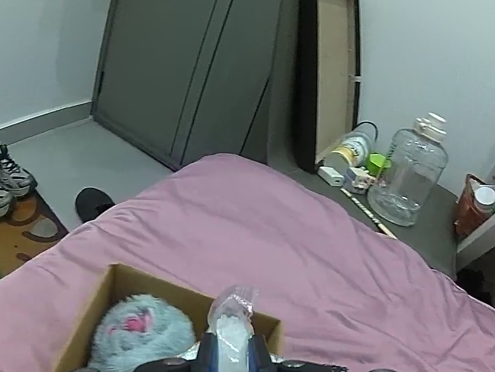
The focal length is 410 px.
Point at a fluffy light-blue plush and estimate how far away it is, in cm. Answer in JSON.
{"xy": [142, 334], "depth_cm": 30.1}
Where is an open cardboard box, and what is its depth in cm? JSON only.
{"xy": [128, 278], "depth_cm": 32.4}
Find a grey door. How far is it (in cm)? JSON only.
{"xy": [195, 21], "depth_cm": 115.5}
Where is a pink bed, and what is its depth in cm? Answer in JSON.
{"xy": [322, 253], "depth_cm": 54.6}
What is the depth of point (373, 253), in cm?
58.0
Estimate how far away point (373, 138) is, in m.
1.001
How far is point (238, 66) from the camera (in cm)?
115.7
